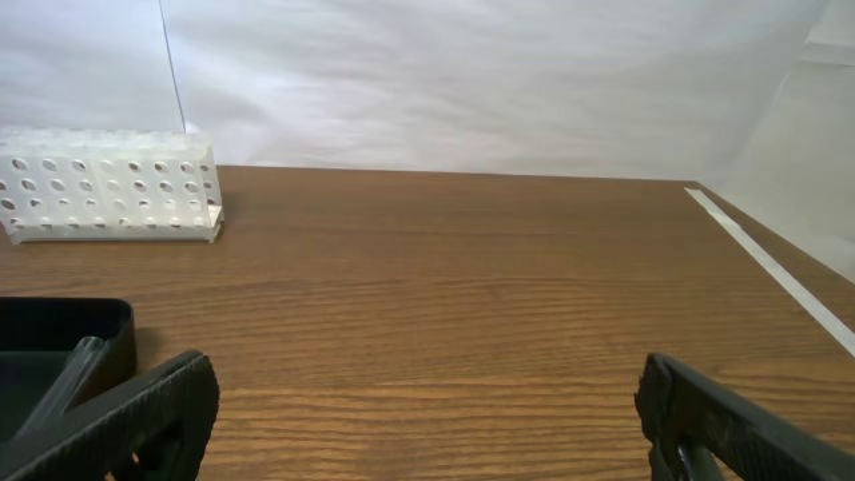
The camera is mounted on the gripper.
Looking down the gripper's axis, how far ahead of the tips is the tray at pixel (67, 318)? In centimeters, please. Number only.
16.2

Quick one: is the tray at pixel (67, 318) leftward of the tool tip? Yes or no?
Yes

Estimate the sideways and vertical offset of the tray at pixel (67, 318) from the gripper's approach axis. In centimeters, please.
25.1 left; 11.3 down

